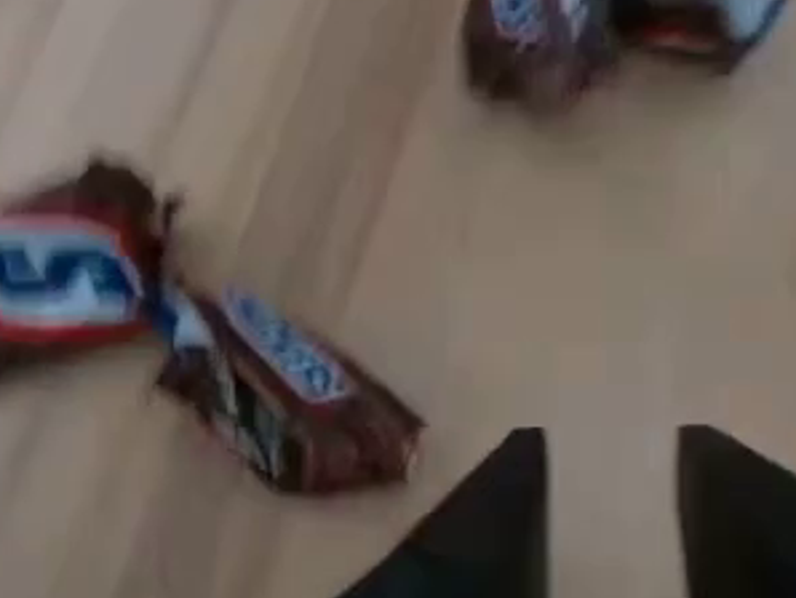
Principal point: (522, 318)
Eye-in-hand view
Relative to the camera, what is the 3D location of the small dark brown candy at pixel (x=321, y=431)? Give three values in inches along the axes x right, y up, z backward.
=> -1.4, -0.8, -6.0
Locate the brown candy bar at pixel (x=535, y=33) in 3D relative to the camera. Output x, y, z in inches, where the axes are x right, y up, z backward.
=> 0.1, 2.3, -7.1
